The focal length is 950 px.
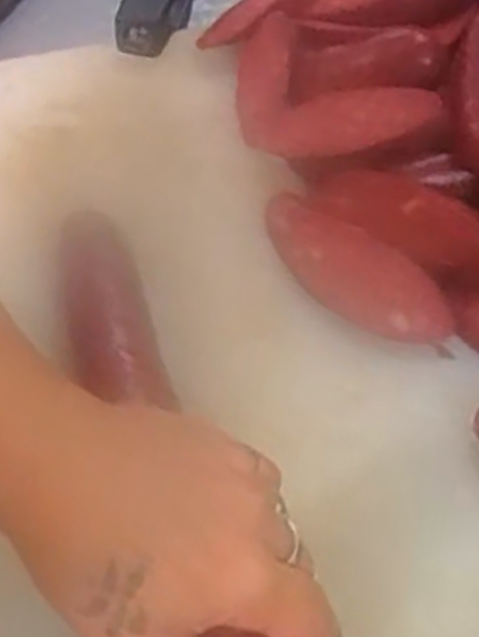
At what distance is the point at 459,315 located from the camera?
44.9 cm

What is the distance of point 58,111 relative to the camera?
19.61 inches

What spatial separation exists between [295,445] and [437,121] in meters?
0.166

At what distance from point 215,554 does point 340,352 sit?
16.1 centimetres

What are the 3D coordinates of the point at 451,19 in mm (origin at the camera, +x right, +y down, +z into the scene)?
(110, -156, 491)

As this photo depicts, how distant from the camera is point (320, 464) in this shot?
1.380 feet

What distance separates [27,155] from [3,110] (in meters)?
0.036

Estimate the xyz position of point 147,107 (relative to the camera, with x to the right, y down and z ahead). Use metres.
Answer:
(-0.049, -0.114, 0.503)

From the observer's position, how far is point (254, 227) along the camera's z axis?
469 millimetres

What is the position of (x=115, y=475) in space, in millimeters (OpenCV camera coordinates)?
(-41, 50, 315)

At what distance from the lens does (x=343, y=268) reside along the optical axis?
1.474ft

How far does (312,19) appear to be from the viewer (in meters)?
0.542

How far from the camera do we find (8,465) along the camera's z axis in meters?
0.314

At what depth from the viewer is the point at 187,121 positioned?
0.499 m

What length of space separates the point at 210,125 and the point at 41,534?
259 mm

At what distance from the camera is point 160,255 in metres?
0.461

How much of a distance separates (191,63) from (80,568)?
0.312m
